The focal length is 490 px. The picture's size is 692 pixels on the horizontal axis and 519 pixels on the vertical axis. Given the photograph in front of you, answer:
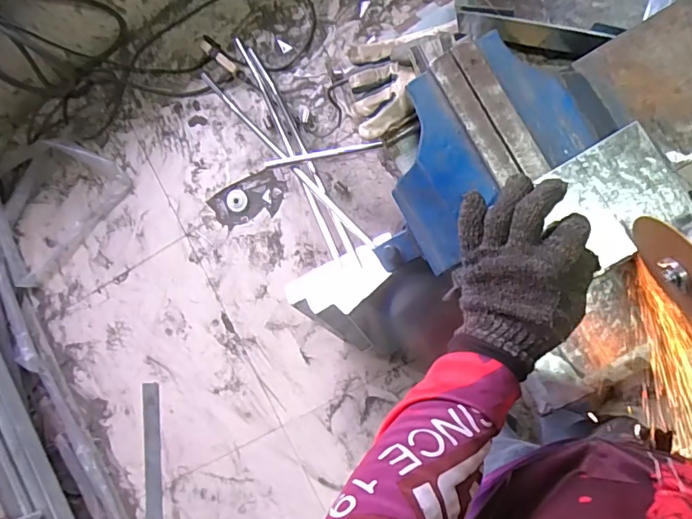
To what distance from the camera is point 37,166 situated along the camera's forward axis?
1343mm

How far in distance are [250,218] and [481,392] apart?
1.04 meters

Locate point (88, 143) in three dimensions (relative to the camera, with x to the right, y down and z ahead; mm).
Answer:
(-714, -322, 1352)

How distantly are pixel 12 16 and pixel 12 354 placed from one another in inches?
33.70

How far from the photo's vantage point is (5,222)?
4.430ft

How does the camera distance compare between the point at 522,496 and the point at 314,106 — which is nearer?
the point at 522,496

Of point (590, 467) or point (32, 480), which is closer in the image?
point (590, 467)

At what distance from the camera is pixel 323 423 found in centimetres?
130.8

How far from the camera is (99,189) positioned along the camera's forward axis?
4.469 ft

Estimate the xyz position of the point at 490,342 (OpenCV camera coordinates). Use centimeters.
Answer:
(12.2, 7.0, 41.3)

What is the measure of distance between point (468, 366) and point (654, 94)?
350 mm

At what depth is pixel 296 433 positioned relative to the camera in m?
1.32

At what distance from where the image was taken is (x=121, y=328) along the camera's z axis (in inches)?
54.77

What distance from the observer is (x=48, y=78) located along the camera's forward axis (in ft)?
4.10

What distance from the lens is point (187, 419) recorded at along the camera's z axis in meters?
1.37

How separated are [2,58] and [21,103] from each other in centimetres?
15.2

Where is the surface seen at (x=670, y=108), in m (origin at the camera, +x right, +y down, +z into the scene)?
(0.328, -0.153, 0.494)

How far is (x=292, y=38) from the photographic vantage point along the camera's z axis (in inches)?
50.75

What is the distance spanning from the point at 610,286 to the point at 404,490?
0.49 m

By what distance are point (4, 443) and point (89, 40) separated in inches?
41.94

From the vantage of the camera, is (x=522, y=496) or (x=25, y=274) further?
(x=25, y=274)
